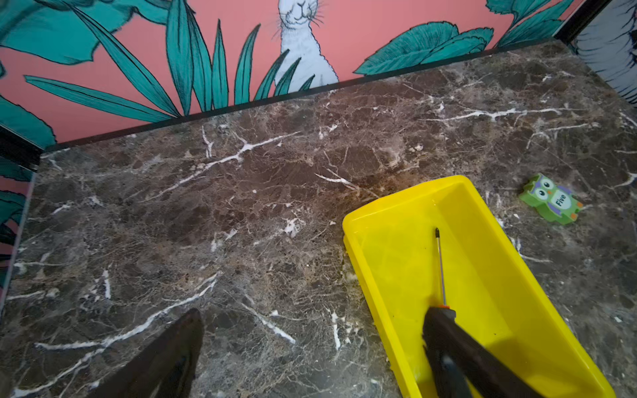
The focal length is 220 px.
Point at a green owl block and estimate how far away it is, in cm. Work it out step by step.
Location: (551, 199)
Edge pixels: (542, 216), (559, 186)
Size in pixels = sqrt((559 - 542)**2 + (216 - 186)**2) = 34 px
Actual size ~ 5.2 cm
Depth = focal length * actual size / size in pixels = 220 * 5.2 / 34 = 33.6 cm
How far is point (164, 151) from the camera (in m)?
0.399
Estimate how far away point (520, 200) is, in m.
0.356
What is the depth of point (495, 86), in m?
0.459
